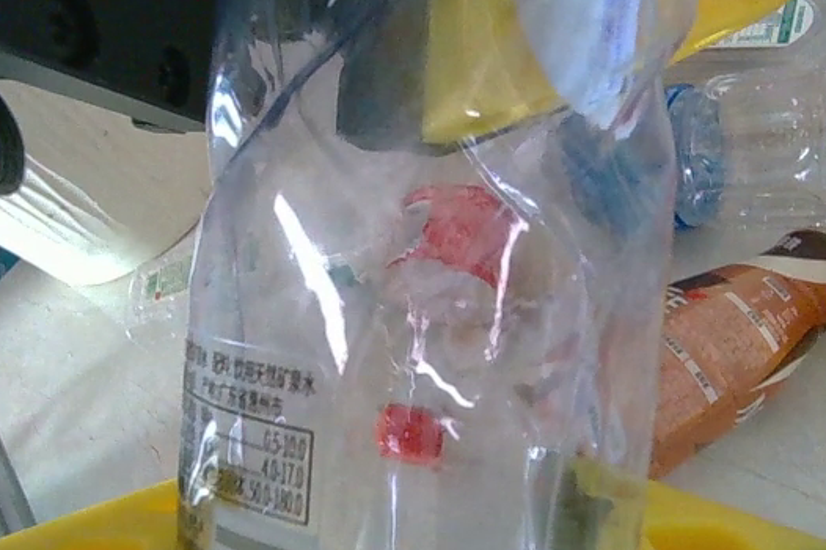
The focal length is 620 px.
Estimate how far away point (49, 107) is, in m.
0.368
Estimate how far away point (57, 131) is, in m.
0.378
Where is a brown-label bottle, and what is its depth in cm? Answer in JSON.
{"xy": [741, 324], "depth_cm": 21.6}
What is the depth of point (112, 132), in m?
0.401
